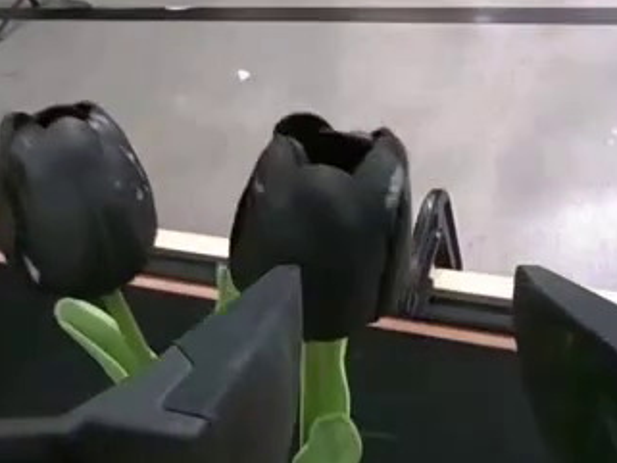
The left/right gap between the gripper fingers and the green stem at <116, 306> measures 7 centimeters to the left.
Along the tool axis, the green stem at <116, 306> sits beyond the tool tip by 4 centimeters.
